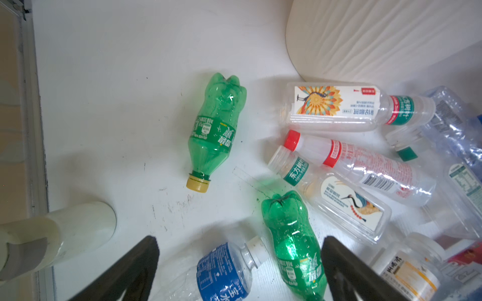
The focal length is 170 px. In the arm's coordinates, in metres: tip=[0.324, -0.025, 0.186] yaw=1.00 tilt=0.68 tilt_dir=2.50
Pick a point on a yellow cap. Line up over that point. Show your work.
Yellow cap: pixel (196, 184)
Going straight down, the gripper lands at: (232, 211)
Error right in the picture: about -0.049 m
Error up in the picture: about 0.037 m
Picture right, in the arm's axes = (cos(yaw), sin(yaw)) = (cos(1.00), sin(1.00)) = (0.540, 0.841)
Picture up, in the arm's axes = (-sin(yaw), cos(yaw)) = (-0.841, 0.540)
Move = error right * picture right + error up * picture up = -0.049 * (0.540, 0.841) + 0.037 * (-0.841, 0.540) = (-0.058, -0.021) m
New position = tip + move = (0.324, -0.025) + (-0.058, -0.021) = (0.266, -0.046) m
Length of the move = sqrt((-0.058)^2 + (-0.021)^2) = 0.062 m
Lined up to begin with (within 0.02 m)? 0.062 >= 0.02, so no
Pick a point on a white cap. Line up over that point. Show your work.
White cap: pixel (256, 248)
Going straight down, the gripper lands at: (232, 211)
Error right in the picture: about 0.031 m
Error up in the picture: about -0.039 m
Picture right, in the arm's axes = (cos(yaw), sin(yaw)) = (cos(1.00), sin(1.00)) = (0.540, 0.841)
Picture up, in the arm's axes = (-sin(yaw), cos(yaw)) = (-0.841, 0.540)
Move = error right * picture right + error up * picture up = 0.031 * (0.540, 0.841) + (-0.039) * (-0.841, 0.540) = (0.050, 0.005) m
New position = tip + move = (0.324, -0.025) + (0.050, 0.005) = (0.374, -0.020) m
Length of the move = sqrt(0.050^2 + 0.005^2) = 0.050 m
Lined up to begin with (within 0.02 m)? 0.050 >= 0.02, so no
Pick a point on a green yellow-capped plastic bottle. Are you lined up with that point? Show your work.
Green yellow-capped plastic bottle: pixel (209, 143)
Going straight down, the gripper lands at: (232, 211)
Error right in the picture: about -0.030 m
Error up in the picture: about 0.086 m
Picture right, in the arm's axes = (cos(yaw), sin(yaw)) = (cos(1.00), sin(1.00)) = (0.540, 0.841)
Picture up, in the arm's axes = (-sin(yaw), cos(yaw)) = (-0.841, 0.540)
Move = error right * picture right + error up * picture up = -0.030 * (0.540, 0.841) + 0.086 * (-0.841, 0.540) = (-0.089, 0.021) m
New position = tip + move = (0.324, -0.025) + (-0.089, 0.021) = (0.235, -0.004) m
Length of the move = sqrt((-0.089)^2 + 0.021^2) = 0.091 m
Lined up (within 0.02 m)? 0.091 >= 0.02, so no
